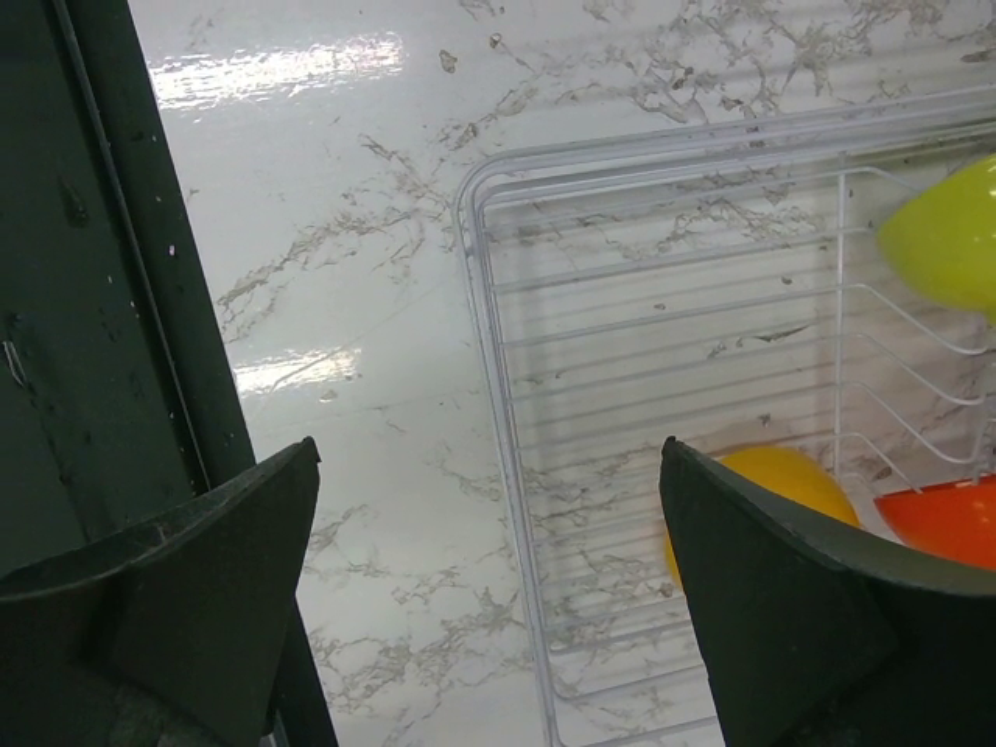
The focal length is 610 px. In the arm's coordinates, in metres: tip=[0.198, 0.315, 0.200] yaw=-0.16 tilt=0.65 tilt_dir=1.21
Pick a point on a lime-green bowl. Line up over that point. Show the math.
Lime-green bowl: at (939, 240)
Where the gripper would land: (436, 335)
Gap right in the image ≈ 0.221 m
Gap up in the image ≈ 0.052 m
Image right, in the arm's axes = (cos(yaw), sin(yaw)) = (cos(-0.16), sin(-0.16)) = (0.987, -0.159)
Image up, in the arm's axes = (-sin(yaw), cos(yaw)) = (0.159, 0.987)
Move = gap right × image right + gap up × image up = 0.221 × (0.987, -0.159) + 0.052 × (0.159, 0.987) = (0.226, 0.016) m
New position = tip + move = (0.198, 0.315) + (0.226, 0.016) = (0.424, 0.331) m
Length of the move = √(0.226² + 0.016²) = 0.227 m
Lined up already (within 0.02 m)? 0.227 ≥ 0.02, so no
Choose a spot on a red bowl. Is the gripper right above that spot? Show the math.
Red bowl: at (945, 520)
Where the gripper would land: (436, 335)
Gap right in the image ≈ 0.240 m
Gap up in the image ≈ -0.083 m
Image right, in the arm's axes = (cos(yaw), sin(yaw)) = (cos(-0.16), sin(-0.16)) = (0.987, -0.159)
Image up, in the arm's axes = (-sin(yaw), cos(yaw)) = (0.159, 0.987)
Move = gap right × image right + gap up × image up = 0.240 × (0.987, -0.159) + (-0.083) × (0.159, 0.987) = (0.224, -0.120) m
New position = tip + move = (0.198, 0.315) + (0.224, -0.120) = (0.422, 0.195) m
Length of the move = √(0.224² + (-0.120)²) = 0.254 m
Lined up (within 0.02 m)? 0.254 ≥ 0.02, so no
